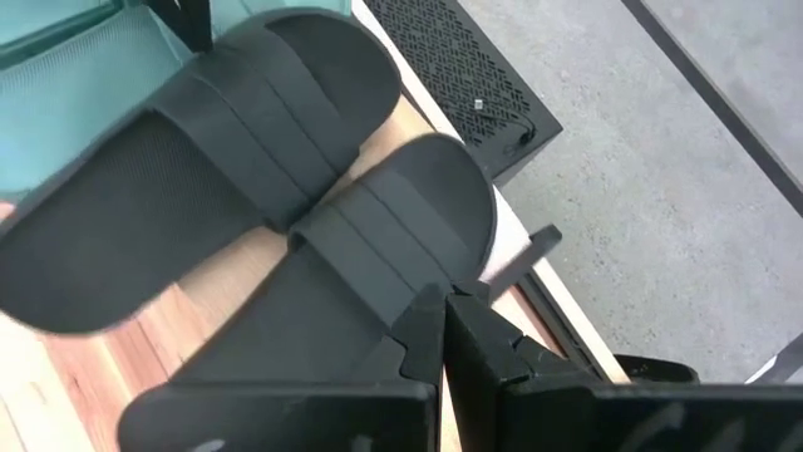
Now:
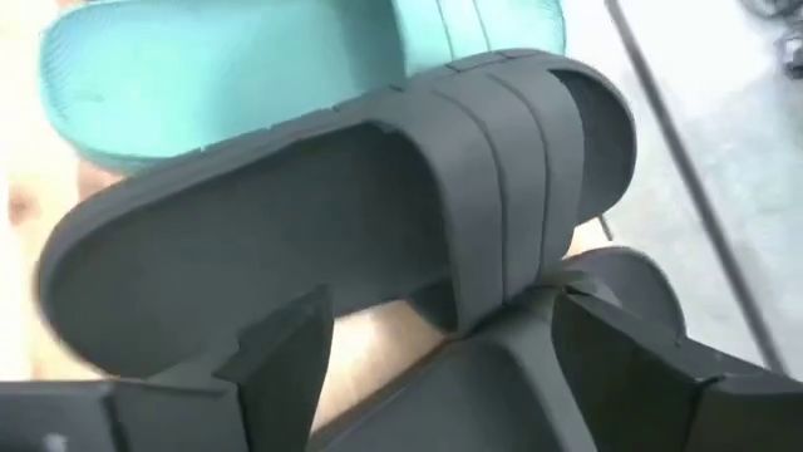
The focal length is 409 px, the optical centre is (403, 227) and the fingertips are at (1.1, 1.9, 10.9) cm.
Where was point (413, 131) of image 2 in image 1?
[167, 111]
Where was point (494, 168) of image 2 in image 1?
[237, 120]
